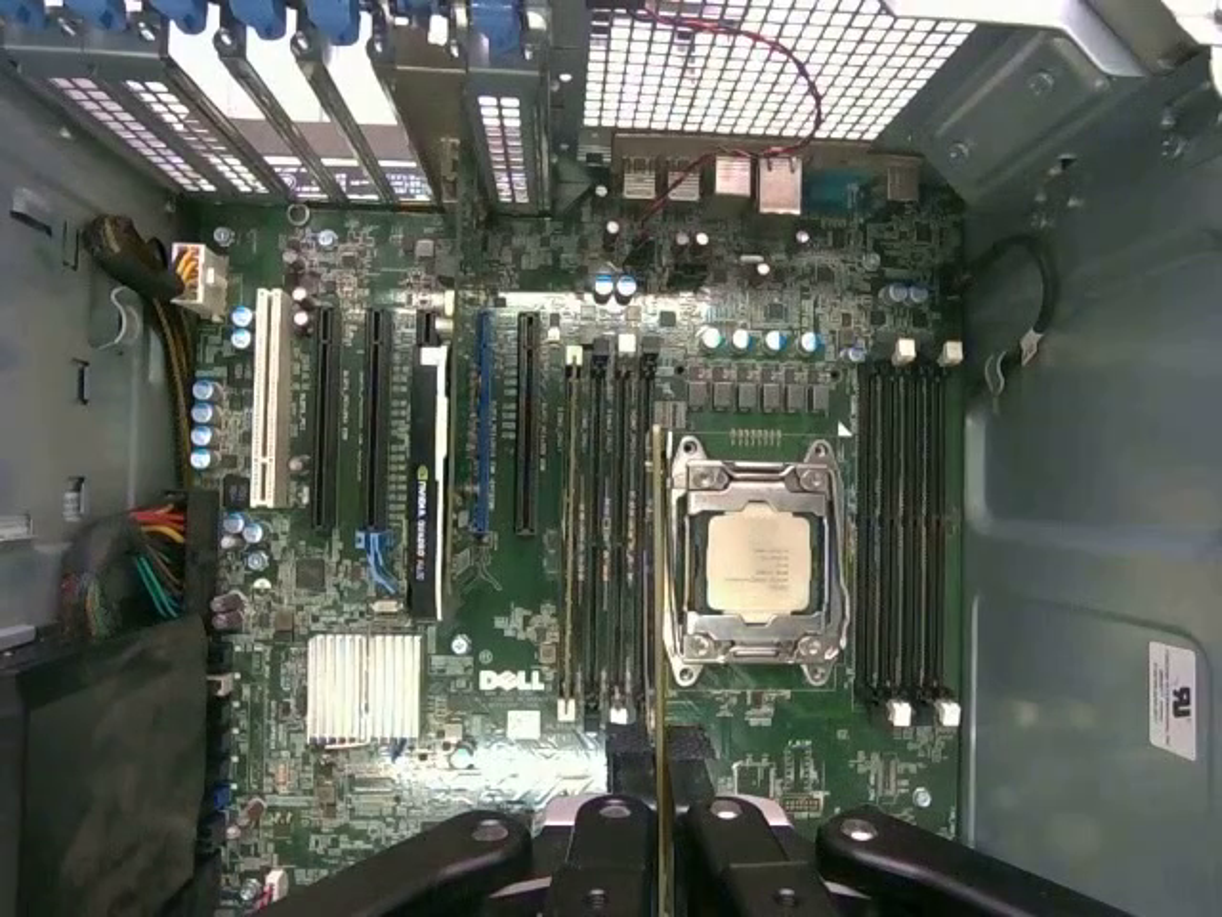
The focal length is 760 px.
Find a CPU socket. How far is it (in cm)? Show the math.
Pixel: (757, 597)
Edge pixels: (755, 463), (755, 663)
Apparent span = 663 − 463 = 200 px
True span ≈ 8.3 cm
Depth = focal length × true span / apparent span = 760 × 8.3 / 200 = 31.5 cm
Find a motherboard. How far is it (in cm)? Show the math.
Pixel: (583, 488)
Edge pixels: (221, 560), (958, 537)
Apparent span = √((958 − 221)² + (560 − 537)²) = 737 px
True span ≈ 30.7 cm
Depth = focal length × true span / apparent span = 760 × 30.7 / 737 = 31.7 cm
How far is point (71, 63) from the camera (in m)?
0.205
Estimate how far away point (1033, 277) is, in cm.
27.9
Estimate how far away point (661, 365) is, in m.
0.317
